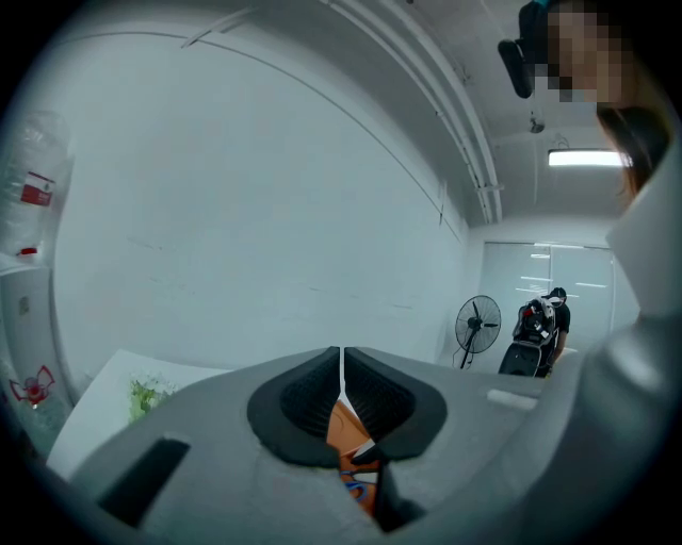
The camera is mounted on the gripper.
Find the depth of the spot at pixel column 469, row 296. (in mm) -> 2181 millimetres
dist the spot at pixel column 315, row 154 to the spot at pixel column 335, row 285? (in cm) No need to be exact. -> 69 centimetres
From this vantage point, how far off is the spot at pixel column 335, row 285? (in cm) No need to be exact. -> 85 centimetres
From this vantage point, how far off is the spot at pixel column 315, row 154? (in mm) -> 712 millimetres
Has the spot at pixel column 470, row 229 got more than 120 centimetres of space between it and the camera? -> yes
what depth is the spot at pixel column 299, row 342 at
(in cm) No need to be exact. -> 75 centimetres
